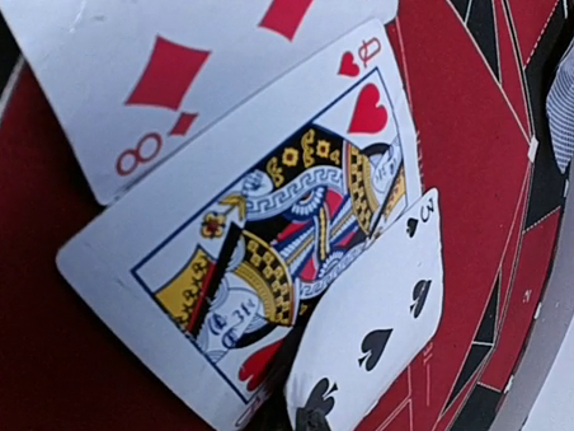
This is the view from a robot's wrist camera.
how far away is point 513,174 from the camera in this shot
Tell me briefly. Close to 0.179 m.
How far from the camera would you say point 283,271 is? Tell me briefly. Roughly 0.084 m from the viewpoint.
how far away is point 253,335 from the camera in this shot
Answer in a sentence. It's roughly 0.082 m from the lens.
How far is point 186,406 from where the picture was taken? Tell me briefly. Approximately 0.083 m.
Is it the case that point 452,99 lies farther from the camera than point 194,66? yes
